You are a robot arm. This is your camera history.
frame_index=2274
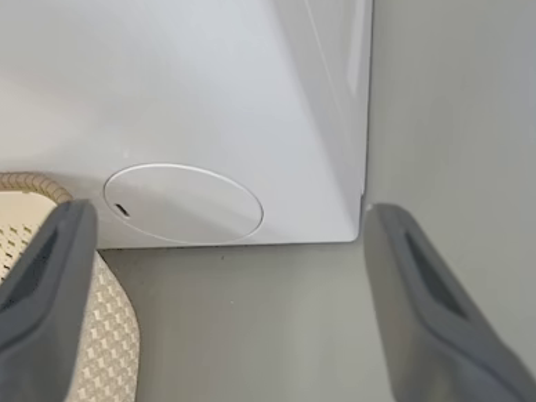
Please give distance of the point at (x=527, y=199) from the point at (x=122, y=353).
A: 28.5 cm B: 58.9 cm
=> A
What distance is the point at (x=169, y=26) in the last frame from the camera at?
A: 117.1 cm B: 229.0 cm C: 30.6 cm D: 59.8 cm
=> C
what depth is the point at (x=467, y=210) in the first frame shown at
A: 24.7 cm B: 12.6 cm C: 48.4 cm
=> C
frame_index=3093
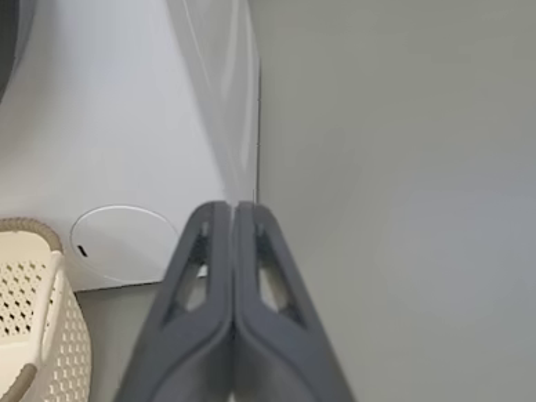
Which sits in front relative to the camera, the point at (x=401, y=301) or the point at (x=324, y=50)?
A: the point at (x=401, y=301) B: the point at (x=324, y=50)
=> A
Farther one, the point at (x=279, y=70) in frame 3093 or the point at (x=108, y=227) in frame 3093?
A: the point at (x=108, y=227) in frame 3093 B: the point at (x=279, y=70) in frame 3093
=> B
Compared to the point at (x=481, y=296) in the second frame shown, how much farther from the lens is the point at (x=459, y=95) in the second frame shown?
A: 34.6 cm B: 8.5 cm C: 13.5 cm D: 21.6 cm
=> D
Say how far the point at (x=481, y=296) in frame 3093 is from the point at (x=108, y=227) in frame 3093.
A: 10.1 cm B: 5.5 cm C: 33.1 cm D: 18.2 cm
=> C
